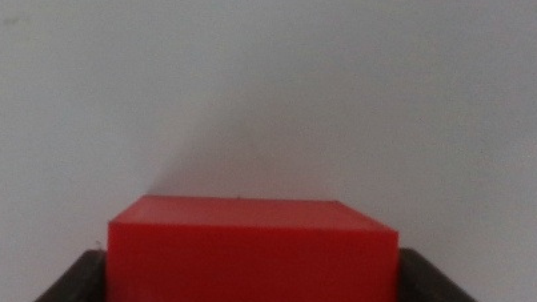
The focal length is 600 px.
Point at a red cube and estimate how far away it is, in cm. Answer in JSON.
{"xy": [252, 282], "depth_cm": 10.2}
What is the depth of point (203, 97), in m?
0.153
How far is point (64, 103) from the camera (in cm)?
15.4
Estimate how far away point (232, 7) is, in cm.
15.3
